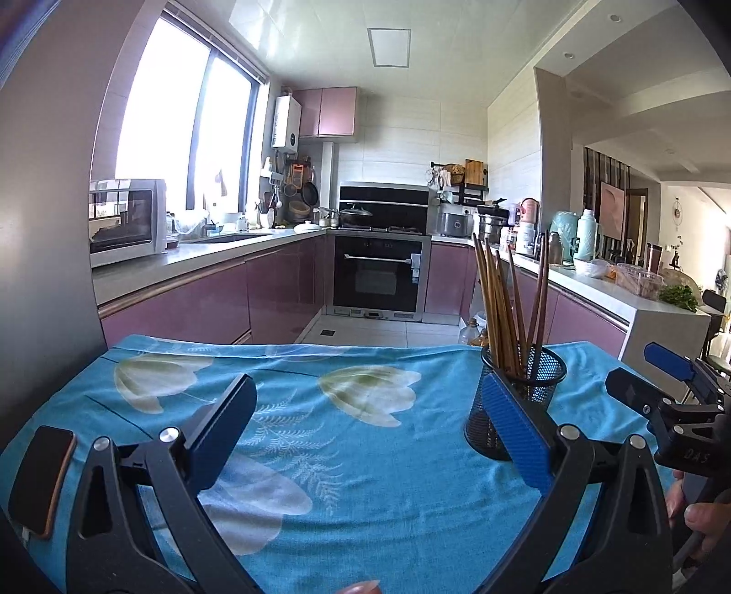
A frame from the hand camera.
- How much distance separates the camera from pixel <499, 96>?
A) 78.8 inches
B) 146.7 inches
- A
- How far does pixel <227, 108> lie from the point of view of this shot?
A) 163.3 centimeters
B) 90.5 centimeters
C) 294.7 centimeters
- A
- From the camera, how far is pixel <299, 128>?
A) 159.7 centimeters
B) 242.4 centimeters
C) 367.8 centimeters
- B
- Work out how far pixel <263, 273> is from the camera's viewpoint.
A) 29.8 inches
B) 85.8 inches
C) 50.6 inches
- C
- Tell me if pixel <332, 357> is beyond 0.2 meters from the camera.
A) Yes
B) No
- A
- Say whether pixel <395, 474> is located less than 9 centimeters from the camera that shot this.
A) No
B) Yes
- A
